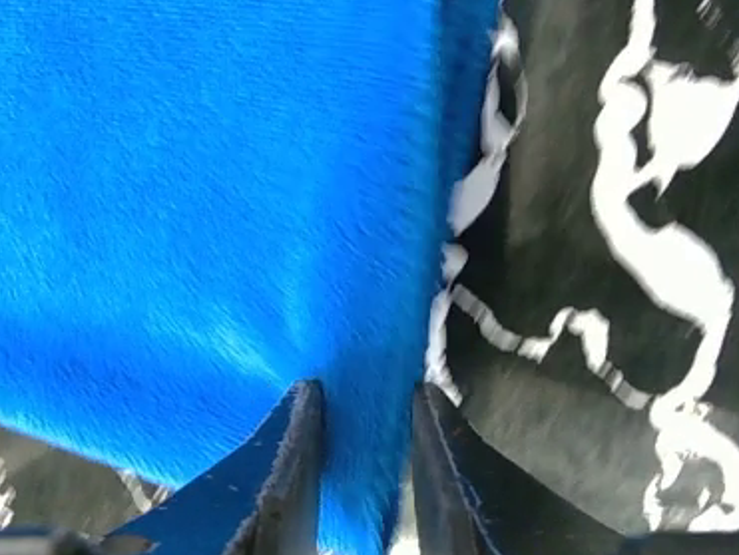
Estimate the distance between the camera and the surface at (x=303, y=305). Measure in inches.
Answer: 5.8 inches.
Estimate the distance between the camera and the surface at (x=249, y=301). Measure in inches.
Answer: 6.0 inches.
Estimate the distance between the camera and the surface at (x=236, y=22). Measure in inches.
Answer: 5.3 inches.
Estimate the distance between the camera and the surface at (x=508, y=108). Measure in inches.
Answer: 5.7 inches.
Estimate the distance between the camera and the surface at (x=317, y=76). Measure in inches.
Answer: 5.2 inches.
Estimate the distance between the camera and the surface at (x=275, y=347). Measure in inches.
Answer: 6.0 inches.
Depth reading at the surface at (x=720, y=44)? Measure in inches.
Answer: 5.0 inches.
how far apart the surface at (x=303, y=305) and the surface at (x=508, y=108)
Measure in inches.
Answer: 2.1 inches.
